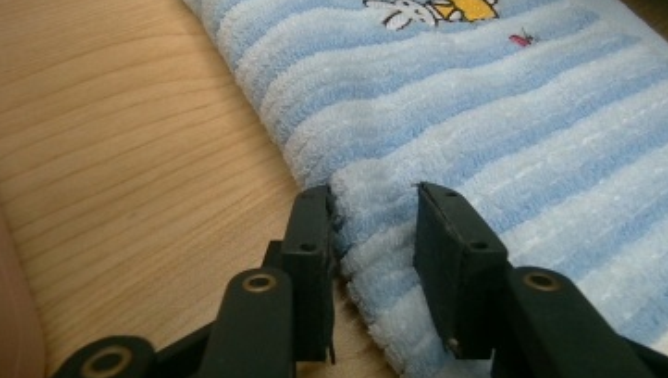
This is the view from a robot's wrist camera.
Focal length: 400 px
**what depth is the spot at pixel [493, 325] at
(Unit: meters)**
Approximately 0.073 meters.

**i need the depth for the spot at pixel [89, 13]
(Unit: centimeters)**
About 15.5 centimeters.

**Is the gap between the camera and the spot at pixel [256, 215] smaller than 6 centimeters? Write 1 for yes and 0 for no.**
0

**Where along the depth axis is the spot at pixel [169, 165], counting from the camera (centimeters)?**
Estimated at 12.1 centimeters.

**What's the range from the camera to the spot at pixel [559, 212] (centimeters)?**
About 10.0 centimeters.

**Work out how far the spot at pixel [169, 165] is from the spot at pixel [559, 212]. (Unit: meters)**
0.109 meters or so.

